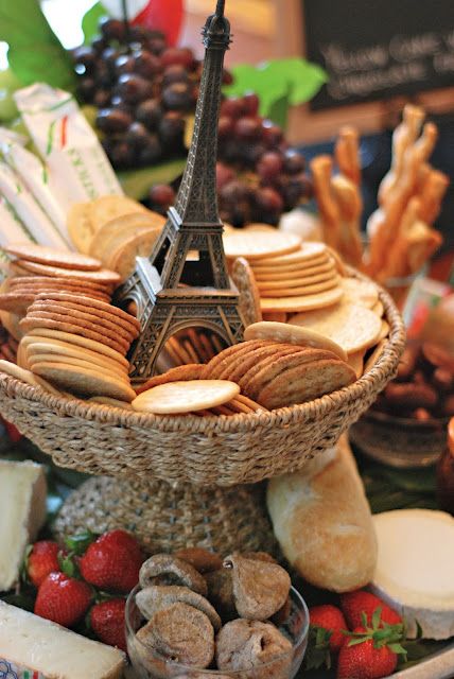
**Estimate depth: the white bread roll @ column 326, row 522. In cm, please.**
Looks like 85.9 cm.

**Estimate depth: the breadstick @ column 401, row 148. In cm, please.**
Looks like 111.4 cm.

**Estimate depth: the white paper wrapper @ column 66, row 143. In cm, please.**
Looks like 97.0 cm.

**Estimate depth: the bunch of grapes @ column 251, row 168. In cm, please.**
Looks like 106.9 cm.

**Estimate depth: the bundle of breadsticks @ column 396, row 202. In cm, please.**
Looks like 110.8 cm.

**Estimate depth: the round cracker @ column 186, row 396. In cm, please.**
Looks like 76.2 cm.

